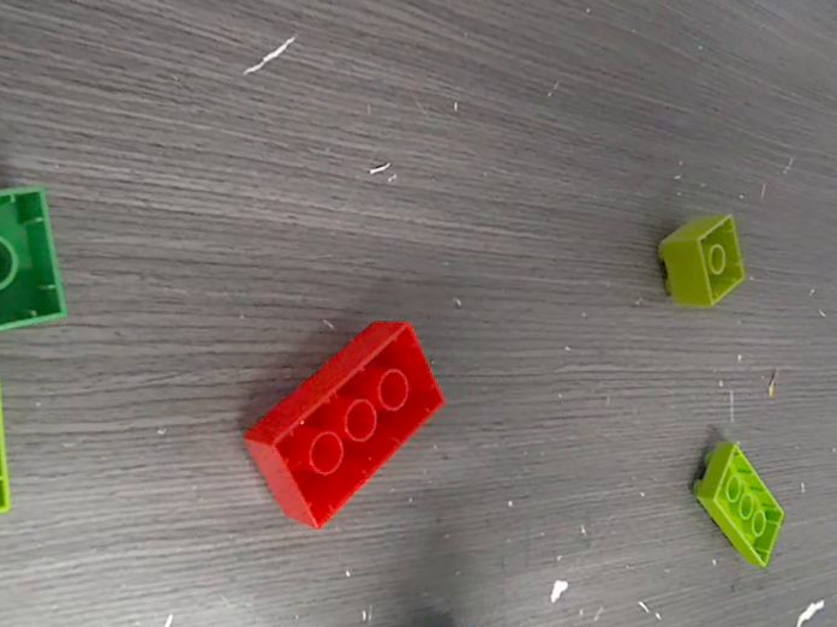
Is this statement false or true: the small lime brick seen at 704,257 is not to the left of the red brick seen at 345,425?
True.

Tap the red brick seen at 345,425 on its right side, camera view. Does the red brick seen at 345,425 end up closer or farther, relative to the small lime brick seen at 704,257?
Farther.

